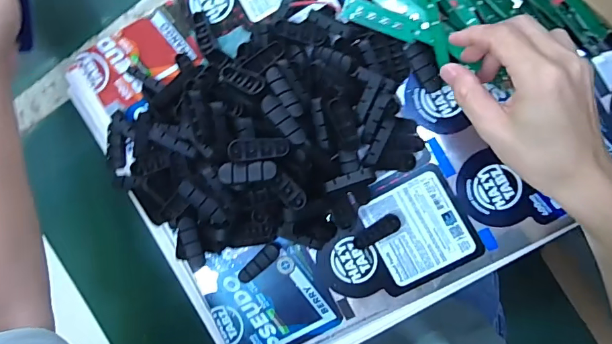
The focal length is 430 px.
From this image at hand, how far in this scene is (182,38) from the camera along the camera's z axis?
425 mm

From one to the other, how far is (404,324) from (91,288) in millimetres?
345

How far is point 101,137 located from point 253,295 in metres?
0.225

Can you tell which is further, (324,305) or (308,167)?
(324,305)

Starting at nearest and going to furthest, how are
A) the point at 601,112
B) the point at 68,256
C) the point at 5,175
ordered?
the point at 5,175, the point at 601,112, the point at 68,256

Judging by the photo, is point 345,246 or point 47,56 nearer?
point 345,246

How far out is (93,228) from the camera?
0.459 meters

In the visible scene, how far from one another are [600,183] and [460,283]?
0.498 ft

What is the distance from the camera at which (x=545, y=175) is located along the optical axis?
30.1 cm

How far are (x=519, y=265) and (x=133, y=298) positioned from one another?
1.070 meters

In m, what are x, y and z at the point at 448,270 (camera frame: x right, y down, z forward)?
(0.130, 0.090, 0.400)

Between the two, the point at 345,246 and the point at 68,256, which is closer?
the point at 345,246

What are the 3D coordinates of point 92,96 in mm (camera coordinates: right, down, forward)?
(-219, -77, 429)

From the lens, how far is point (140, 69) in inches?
16.66

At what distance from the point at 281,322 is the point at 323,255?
78 mm

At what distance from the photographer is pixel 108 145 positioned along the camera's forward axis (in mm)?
429

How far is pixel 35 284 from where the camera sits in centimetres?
33.5

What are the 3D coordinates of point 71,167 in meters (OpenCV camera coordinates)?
(-0.254, -0.005, 0.452)

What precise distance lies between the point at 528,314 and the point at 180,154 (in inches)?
45.04

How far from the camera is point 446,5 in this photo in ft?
1.206

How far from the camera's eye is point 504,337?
2.002 feet

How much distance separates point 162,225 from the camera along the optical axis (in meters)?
0.430

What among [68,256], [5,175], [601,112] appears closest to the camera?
[5,175]
